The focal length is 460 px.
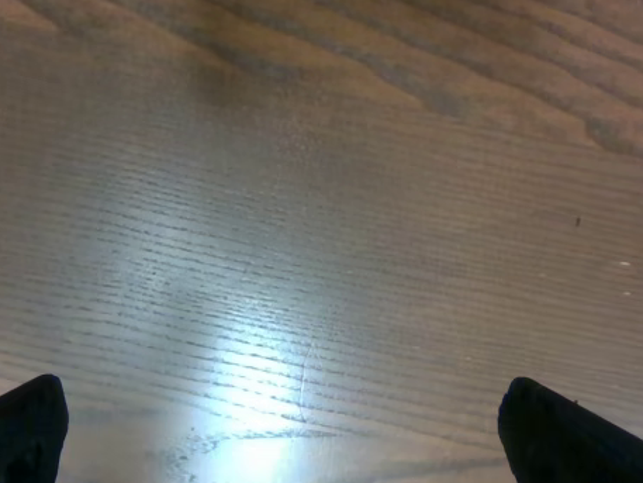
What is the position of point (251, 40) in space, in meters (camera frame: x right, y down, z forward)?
(-0.031, -0.087, 0.195)

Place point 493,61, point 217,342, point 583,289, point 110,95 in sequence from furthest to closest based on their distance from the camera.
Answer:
1. point 583,289
2. point 217,342
3. point 493,61
4. point 110,95

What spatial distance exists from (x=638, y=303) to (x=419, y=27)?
0.194m

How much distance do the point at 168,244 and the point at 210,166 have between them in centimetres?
4.4

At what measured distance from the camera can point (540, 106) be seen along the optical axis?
224 millimetres

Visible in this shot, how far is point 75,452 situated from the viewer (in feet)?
0.809

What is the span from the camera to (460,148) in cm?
22.5

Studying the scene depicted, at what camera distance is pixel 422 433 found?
0.275 m

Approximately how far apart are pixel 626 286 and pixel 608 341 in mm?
34

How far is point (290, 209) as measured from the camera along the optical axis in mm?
221

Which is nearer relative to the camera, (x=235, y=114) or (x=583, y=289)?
(x=235, y=114)

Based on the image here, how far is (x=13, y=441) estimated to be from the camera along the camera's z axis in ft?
0.250

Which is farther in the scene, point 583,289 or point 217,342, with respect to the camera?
point 583,289

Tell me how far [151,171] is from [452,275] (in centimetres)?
16.0

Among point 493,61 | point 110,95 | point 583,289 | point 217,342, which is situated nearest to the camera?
point 110,95

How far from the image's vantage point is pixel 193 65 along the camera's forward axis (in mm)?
195

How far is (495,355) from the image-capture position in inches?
10.43

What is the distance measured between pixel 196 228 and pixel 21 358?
0.117m

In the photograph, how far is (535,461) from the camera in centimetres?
8.8

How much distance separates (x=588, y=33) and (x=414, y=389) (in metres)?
0.197

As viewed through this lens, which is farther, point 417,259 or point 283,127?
point 417,259

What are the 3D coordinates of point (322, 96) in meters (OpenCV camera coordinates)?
(0.000, -0.066, 0.207)

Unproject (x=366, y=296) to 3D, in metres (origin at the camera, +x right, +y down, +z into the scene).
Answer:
(0.023, 0.029, 0.242)
